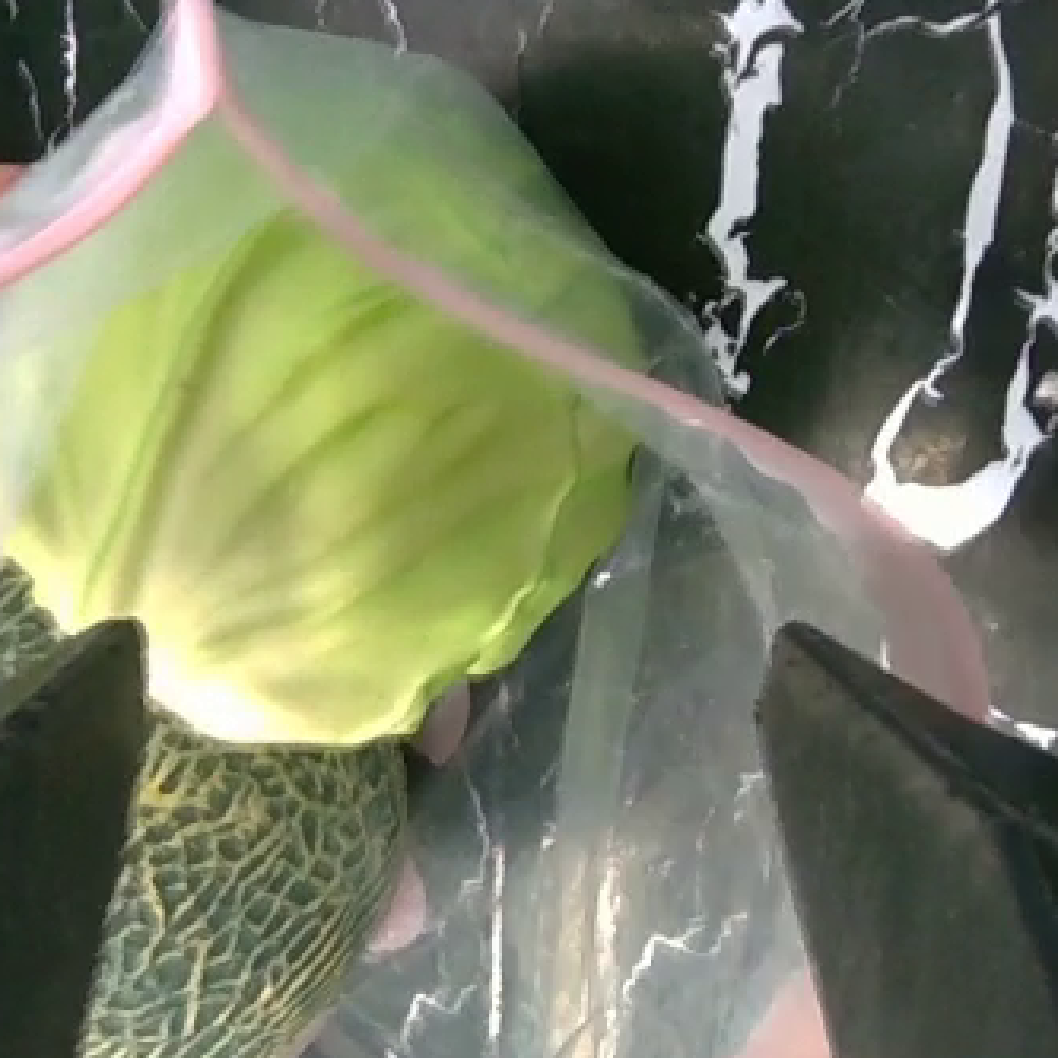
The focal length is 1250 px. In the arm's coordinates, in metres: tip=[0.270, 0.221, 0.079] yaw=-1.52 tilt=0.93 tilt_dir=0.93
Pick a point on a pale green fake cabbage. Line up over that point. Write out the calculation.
Pale green fake cabbage: at (338, 503)
Spot straight below the gripper: (733, 516)
Offset right in the image ≈ -0.028 m
Offset up in the image ≈ 0.009 m
Image right, in the arm's axes = (cos(yaw), sin(yaw)) = (cos(-1.52), sin(-1.52)) = (0.051, -0.999)
Image up, in the arm's axes = (-sin(yaw), cos(yaw)) = (0.999, 0.051)
Move = offset right × image right + offset up × image up = -0.028 × (0.051, -0.999) + 0.009 × (0.999, 0.051) = (0.008, 0.028) m
Goal = tip + move = (0.270, 0.221) + (0.008, 0.028) = (0.278, 0.249) m
Distance to move = √(0.008² + 0.028²) = 0.029 m
Lined up before the move (within 0.02 m)? 0.029 ≥ 0.02, so no
